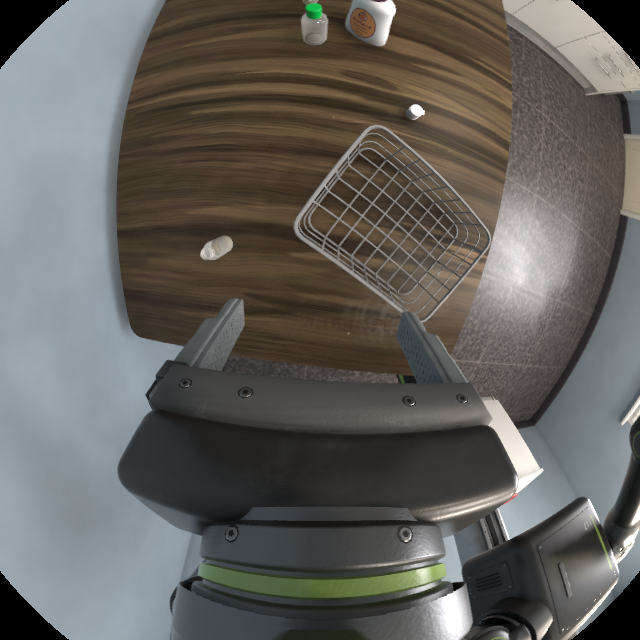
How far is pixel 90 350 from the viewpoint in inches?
15.27

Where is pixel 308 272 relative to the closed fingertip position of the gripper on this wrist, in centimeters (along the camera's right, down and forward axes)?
(-2.2, -8.3, 26.8)

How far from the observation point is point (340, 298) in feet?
1.49

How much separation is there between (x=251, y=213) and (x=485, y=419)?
421 mm

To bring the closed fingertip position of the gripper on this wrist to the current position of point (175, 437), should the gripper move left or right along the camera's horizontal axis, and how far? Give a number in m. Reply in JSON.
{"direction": "left", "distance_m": 0.038}

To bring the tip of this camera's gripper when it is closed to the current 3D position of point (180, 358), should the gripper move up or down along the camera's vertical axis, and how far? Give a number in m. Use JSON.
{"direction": "down", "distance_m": 0.019}

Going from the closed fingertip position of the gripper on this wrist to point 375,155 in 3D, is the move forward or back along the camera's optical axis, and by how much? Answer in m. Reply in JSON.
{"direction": "forward", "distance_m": 0.171}

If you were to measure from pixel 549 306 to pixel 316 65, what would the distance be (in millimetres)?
2023

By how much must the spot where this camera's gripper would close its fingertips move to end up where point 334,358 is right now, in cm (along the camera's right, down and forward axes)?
(2.9, 8.3, 35.4)

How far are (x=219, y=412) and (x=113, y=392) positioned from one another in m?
0.69

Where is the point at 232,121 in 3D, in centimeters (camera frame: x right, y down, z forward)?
(-14.9, -33.7, 30.2)

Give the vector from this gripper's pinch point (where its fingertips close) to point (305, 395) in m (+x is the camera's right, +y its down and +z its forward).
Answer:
(-0.006, 0.024, -0.093)

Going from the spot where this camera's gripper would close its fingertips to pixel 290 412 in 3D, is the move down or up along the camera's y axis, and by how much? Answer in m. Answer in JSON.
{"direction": "down", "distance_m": 0.027}

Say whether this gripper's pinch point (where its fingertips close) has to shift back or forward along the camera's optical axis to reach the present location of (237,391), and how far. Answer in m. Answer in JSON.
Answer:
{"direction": "back", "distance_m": 0.095}

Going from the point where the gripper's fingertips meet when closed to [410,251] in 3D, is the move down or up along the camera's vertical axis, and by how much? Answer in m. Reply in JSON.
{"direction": "up", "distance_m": 0.122}

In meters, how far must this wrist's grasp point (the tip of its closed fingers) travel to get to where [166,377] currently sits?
0.11

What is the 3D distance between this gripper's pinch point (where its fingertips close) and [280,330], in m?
0.33

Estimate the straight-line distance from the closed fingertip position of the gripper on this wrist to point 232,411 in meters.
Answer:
0.11

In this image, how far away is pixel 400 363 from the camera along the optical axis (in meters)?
0.53

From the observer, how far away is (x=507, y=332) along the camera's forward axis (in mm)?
1361
